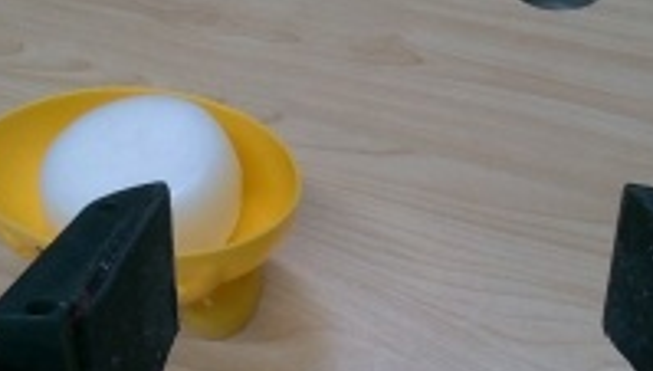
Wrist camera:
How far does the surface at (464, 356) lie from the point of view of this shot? Maybe 24.3cm.
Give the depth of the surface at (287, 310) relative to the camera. The camera is 26.3cm from the surface at (287, 310).
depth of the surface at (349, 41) Looks like 37.7cm.
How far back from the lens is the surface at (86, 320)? I'd say 7.0cm.
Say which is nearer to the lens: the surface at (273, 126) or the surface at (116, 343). The surface at (116, 343), by the look of it.
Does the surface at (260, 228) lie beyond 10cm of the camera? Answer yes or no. yes
